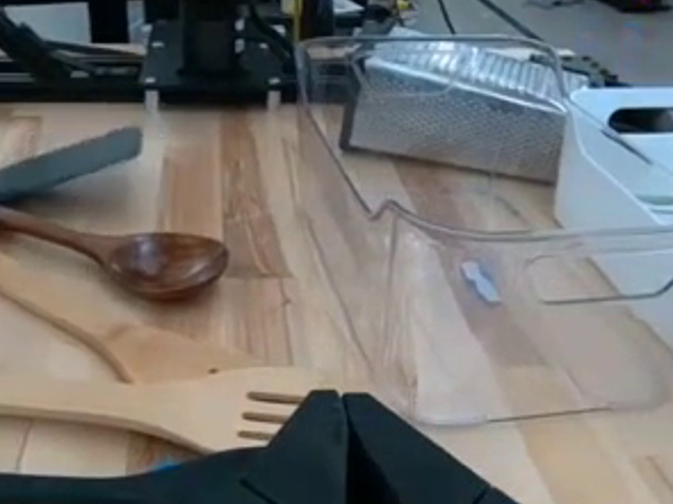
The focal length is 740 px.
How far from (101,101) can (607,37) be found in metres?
3.947

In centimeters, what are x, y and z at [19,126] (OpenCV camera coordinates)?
(-26.5, -10.4, 60.3)

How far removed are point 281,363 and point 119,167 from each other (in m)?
0.254

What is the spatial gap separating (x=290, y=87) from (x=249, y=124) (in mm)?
65

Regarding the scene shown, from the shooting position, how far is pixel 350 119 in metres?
0.580

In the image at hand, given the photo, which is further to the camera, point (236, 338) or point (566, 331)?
point (236, 338)

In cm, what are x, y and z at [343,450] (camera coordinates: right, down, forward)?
(0.1, 2.2, 8.3)

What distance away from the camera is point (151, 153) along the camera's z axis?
1.876ft

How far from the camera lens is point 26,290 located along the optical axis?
39.4 cm

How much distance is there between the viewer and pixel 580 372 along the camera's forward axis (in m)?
0.378

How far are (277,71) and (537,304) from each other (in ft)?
1.419

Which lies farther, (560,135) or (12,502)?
(560,135)

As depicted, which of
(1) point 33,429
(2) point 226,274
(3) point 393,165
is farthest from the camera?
(3) point 393,165

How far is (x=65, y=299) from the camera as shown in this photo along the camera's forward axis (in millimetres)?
389

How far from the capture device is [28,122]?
1.999 feet

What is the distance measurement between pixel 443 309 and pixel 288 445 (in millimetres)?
232

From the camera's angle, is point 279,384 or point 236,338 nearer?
point 279,384

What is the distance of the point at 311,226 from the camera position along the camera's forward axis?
49.0 centimetres

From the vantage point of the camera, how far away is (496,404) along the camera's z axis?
1.166 feet

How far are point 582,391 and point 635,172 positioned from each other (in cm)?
13.1

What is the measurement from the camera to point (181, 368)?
348 mm

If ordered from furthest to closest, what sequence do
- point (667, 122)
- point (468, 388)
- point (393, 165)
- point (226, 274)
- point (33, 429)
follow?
point (393, 165), point (667, 122), point (226, 274), point (468, 388), point (33, 429)

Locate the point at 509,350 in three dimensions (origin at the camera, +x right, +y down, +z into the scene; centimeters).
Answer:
(7.5, 4.4, 33.2)
